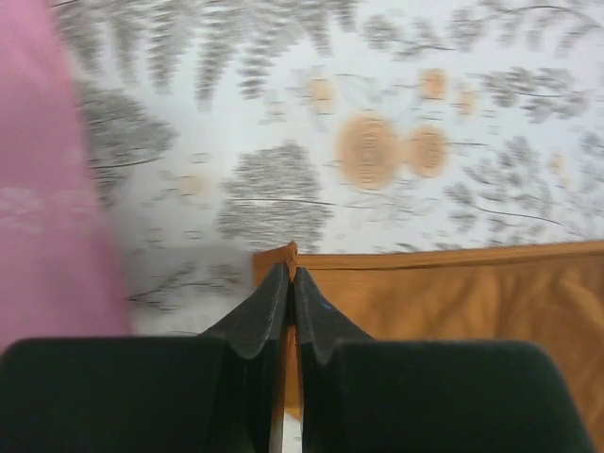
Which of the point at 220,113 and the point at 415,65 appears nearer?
the point at 220,113

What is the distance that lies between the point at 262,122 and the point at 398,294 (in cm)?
12.9

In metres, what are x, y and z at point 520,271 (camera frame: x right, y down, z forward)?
(0.162, 0.030, 0.264)

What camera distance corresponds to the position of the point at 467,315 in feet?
0.82

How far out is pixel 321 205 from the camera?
194 millimetres

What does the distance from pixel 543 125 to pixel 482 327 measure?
0.476ft

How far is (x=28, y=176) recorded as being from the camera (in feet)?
0.43

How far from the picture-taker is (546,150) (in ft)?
0.85

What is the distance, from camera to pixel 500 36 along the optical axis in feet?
0.74

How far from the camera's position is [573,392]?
31.7 cm

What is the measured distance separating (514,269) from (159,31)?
263 millimetres

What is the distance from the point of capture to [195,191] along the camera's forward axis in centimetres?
16.8

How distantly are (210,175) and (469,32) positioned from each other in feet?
0.57

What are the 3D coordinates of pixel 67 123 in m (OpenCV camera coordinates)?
(-0.082, -0.039, 0.133)

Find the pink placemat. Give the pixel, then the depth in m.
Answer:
(47, 189), 0.134 m

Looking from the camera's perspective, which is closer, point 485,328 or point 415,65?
point 415,65

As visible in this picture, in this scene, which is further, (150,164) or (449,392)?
(150,164)

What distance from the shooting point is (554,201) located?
27.0 cm
